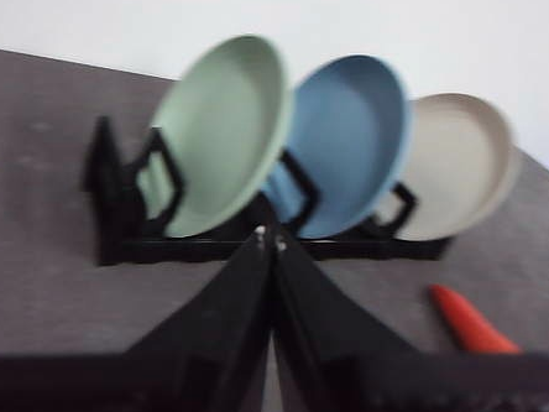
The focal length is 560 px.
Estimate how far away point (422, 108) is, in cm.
72.0
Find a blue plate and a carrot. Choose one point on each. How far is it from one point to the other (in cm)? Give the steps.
Blue plate: at (348, 141), depth ≈ 59.0 cm
Carrot: at (479, 337), depth ≈ 51.8 cm
Difference across the image ≈ 20.9 cm
Depth difference = 59.0 − 51.8 = 7.2 cm
Straight-line distance = √(difference across the image² + depth difference²) = √(20.9² + 7.2²) = 22.1 cm
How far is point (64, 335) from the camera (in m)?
0.40
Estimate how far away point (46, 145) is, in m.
0.60
